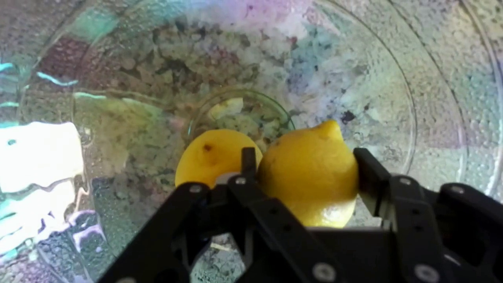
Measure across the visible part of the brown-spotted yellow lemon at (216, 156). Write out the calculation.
True span ≈ 5.4 cm
Edges: (174, 179), (250, 138)
Span in the image = √((250 - 174)² + (179 - 138)²) = 86 px
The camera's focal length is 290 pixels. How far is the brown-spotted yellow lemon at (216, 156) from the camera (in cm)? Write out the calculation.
Distance = focal length × true span / span in the image = 290 × 5.4 / 86 = 18.2 cm
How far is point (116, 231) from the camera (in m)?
0.263
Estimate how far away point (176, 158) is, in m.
0.244
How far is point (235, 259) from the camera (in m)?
0.263
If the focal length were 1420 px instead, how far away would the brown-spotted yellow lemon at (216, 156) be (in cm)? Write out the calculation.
Distance = focal length × true span / span in the image = 1420 × 5.4 / 86 = 89.2 cm
